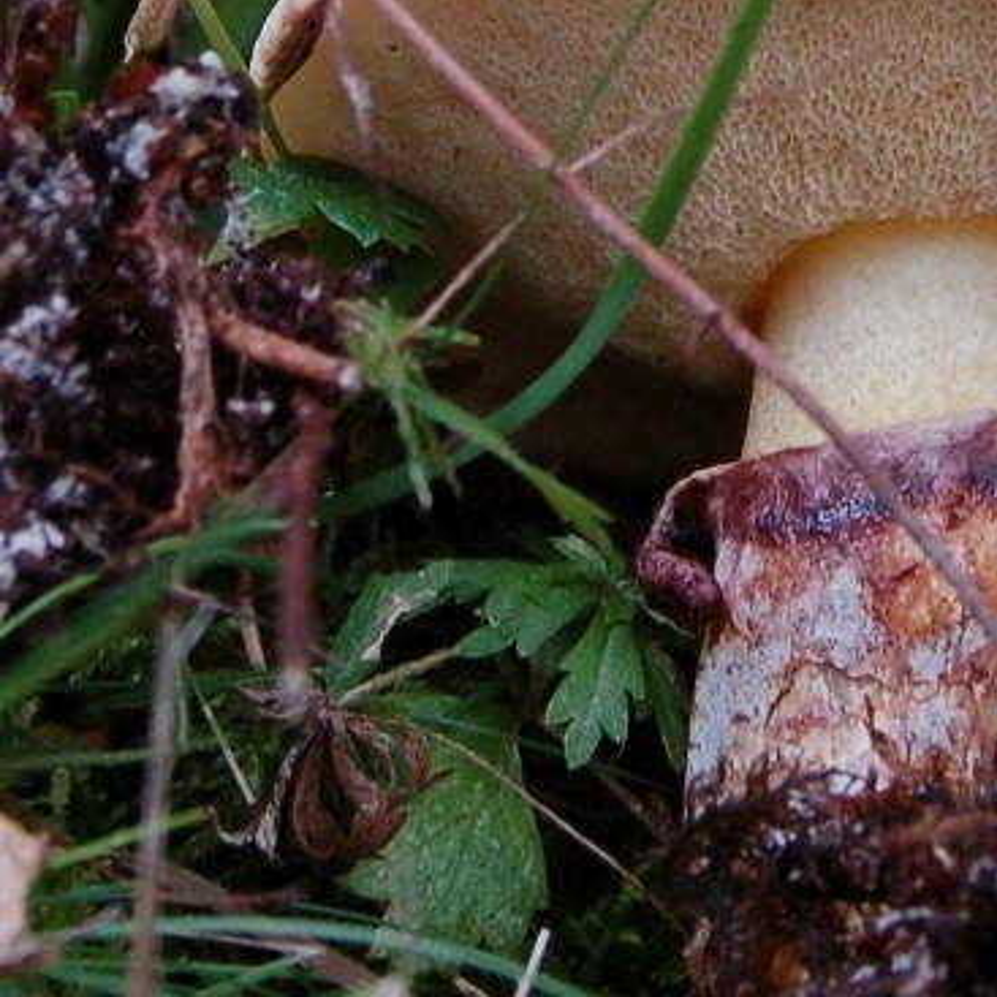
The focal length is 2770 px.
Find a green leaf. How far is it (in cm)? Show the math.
Position in the image: (463, 835)
Edge pixels: (457, 941), (468, 704)
Size in pixels = √((468 − 457)² + (941 − 704)²) = 237 px
Actual size ≈ 1.9 cm
Distance = focal length × actual size ÷ size in pixels = 2770 × 1.9 ÷ 237 = 22.2 cm
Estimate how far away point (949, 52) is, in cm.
21.5
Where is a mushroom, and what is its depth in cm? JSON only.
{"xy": [881, 172], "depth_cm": 22.4}
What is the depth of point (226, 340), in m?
0.203
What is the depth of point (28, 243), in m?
0.204
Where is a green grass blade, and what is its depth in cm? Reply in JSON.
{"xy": [650, 213], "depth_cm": 20.6}
